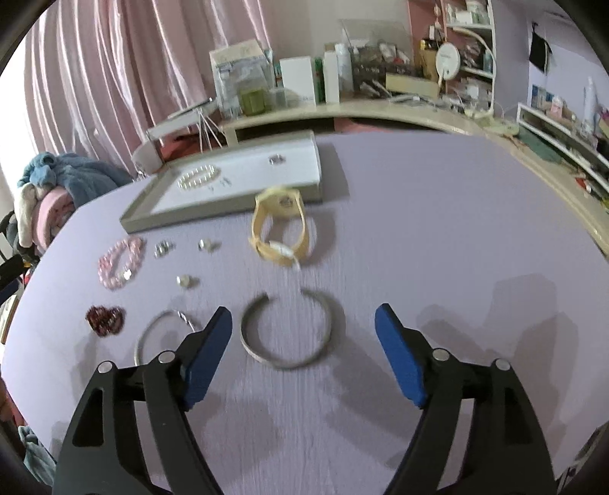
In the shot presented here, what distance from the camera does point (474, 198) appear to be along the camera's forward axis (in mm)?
235

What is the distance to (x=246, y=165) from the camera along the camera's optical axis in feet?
1.193

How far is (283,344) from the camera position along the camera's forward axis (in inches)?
5.97

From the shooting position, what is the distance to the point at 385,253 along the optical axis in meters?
0.197

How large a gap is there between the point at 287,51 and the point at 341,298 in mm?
1099

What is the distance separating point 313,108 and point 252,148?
0.428 metres

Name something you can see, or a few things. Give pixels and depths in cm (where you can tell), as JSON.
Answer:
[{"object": "pearl bracelet", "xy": [199, 178]}, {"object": "ring", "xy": [276, 159]}, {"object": "yellow watch", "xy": [279, 232], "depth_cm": 23.4}, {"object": "dark red bead bracelet", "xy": [105, 320]}, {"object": "cluttered beige desk", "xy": [342, 110], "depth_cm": 63.1}, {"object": "thin silver bangle", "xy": [156, 336]}]

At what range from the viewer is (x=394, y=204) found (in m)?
0.243

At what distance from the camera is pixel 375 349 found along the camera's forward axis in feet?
0.458

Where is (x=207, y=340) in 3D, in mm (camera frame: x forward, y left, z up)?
(82, 38, -37)

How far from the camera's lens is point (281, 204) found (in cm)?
22.8

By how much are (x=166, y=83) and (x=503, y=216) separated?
4.178 feet

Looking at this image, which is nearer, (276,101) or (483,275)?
(483,275)

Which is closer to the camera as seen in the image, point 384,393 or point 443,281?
point 384,393

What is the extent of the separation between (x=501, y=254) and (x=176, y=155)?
903 mm

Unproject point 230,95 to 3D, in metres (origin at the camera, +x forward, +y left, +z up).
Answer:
(0.626, 0.240, 0.497)

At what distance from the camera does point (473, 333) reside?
0.130 meters
